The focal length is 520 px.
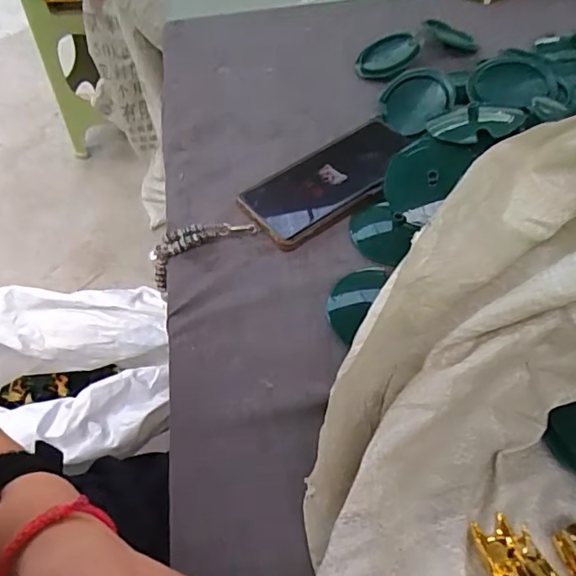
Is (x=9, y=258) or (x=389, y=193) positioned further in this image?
(x=9, y=258)

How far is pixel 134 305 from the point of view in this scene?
1.957 ft

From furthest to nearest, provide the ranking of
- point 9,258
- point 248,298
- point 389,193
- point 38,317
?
point 9,258, point 38,317, point 389,193, point 248,298

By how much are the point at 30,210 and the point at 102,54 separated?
528 millimetres

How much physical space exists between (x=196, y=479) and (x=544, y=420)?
0.211 m

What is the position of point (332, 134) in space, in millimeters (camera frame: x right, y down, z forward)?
(41, -142, 480)

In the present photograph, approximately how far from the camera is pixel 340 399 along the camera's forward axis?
29.7cm

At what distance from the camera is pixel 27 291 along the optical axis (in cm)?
63.5

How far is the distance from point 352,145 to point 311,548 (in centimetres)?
32.9

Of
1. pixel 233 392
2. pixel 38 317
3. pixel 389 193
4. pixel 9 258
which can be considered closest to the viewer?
pixel 233 392

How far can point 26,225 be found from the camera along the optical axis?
4.926 ft

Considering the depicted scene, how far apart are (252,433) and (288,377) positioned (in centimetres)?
4.4

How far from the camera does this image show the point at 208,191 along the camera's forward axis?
0.456 meters

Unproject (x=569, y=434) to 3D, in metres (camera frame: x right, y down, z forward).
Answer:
(0.165, 0.086, 0.297)

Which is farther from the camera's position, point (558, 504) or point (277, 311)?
point (277, 311)

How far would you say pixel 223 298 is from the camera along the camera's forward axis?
38.7 cm

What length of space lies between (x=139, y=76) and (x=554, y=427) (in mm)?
1263

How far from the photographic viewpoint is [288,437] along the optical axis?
319mm

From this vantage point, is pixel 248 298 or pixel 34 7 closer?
pixel 248 298

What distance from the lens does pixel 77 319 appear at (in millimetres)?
639

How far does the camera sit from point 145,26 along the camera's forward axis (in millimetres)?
1147

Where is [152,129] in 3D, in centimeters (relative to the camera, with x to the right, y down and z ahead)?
(-36.0, -42.3, 139.0)

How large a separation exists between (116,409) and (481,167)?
38.3 centimetres
